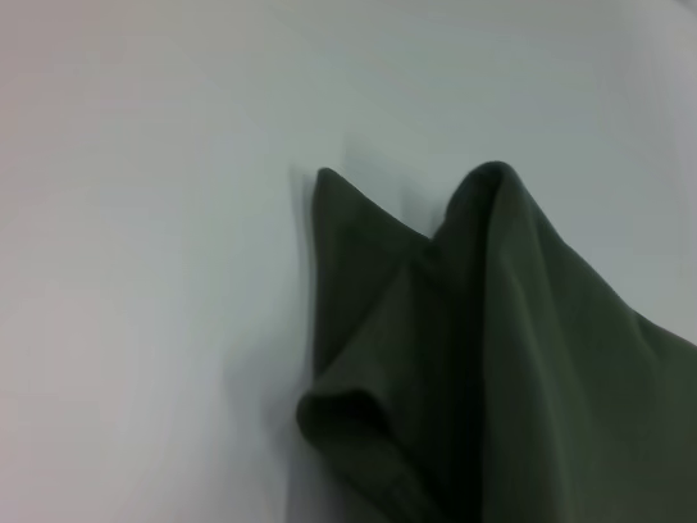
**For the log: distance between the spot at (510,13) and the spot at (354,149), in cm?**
That's roughly 29.1 cm.

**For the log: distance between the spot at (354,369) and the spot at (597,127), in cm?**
That's roughly 35.8 cm.

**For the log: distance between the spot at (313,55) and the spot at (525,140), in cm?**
That's roughly 15.7 cm.

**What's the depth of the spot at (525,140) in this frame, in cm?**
Roughly 47.6 cm from the viewpoint.

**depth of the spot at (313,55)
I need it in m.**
Roughly 0.382 m.

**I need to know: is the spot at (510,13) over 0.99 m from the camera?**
No

